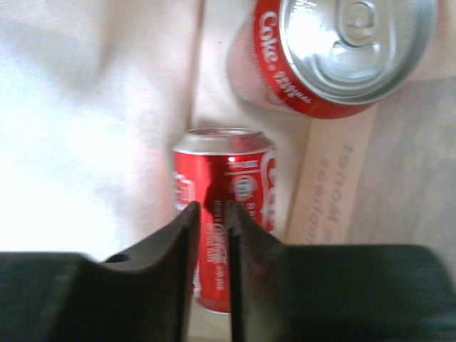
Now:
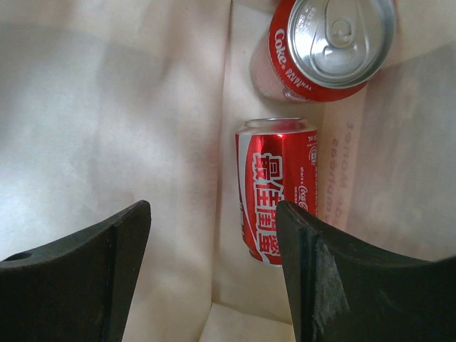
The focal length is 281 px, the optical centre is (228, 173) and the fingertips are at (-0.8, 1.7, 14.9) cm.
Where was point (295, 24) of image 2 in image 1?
[292, 5]
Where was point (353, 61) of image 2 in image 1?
[371, 67]
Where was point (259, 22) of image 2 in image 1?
[242, 4]
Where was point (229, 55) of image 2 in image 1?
[200, 46]
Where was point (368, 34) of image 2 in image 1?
[397, 27]
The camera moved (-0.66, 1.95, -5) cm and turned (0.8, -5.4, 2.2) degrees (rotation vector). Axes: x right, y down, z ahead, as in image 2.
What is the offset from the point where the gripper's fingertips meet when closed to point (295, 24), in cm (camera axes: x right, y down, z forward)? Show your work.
In image 1: (292, 5)
Lens distortion: small
Corrected for the turn = (292, 5) rotated by (-0.8, 5.4, -2.2) degrees = (313, 3)
Disparity in y = 3 - 24 = -21 px
Pixels from centre = 3 - 173 = -170 px
Depth = (focal length * move down - pixels from centre * move ahead) / disparity = (281 * 1.95 - (-170) * (-5)) / (-21) = (547.95 - 850) / (-21) = -302.05 / (-21) = 14.4 cm
Right of the camera = (x - centre x) * depth / focal length = (295 - 228) * 14.4 / 281 = 3.4 cm
Down from the camera = (y - centre y) * depth / focal length = (24 - 173) * 14.4 / 281 = -7.6 cm
From the fingertips = (right, down, depth) - fingertips = (3.4, -7.6, 14.4) - (-0.8, 1.7, 14.9) = (4.2, -9.3, -0.5) cm
Would the fingertips close on that exact spot? no
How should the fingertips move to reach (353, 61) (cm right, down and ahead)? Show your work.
In image 1: (371, 67)
Lens distortion: small
Corrected for the turn = (371, 67) rotated by (-0.8, 5.4, -2.2) degrees = (401, 60)
Disparity in x = 401 - 353 = 48 px
Pixels from centre = 401 - 228 = 173 px
Depth = (focal length * move right - pixels from centre * move ahead) / disparity = (281 * (-0.66) - 173 * (-5)) / 48 = (-185.46 - (-865)) / 48 = 679.54 / 48 = 14.2 cm
Right of the camera = (x - centre x) * depth / focal length = (353 - 228) * 14.2 / 281 = 6.3 cm
Down from the camera = (y - centre y) * depth / focal length = (61 - 173) * 14.2 / 281 = -5.7 cm
From the fingertips = (right, down, depth) - fingertips = (6.3, -5.7, 14.2) - (-0.8, 1.7, 14.9) = (7.1, -7.4, -0.7) cm
Would the fingertips close on that exact spot? no
